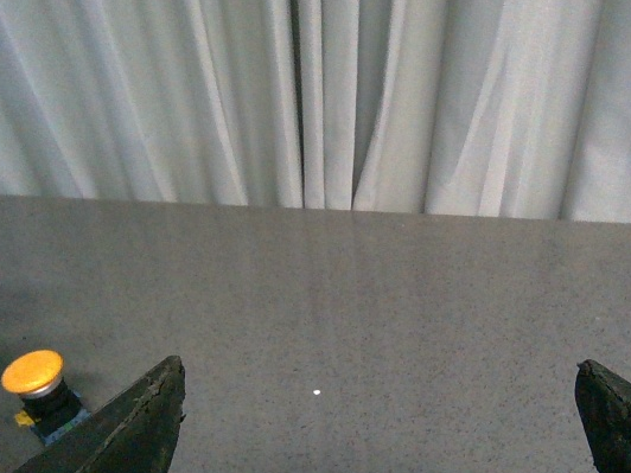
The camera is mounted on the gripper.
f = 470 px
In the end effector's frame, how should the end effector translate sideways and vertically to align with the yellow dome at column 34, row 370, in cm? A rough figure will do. 23 centimetres left and 16 centimetres down
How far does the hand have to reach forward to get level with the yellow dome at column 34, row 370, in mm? 178 millimetres
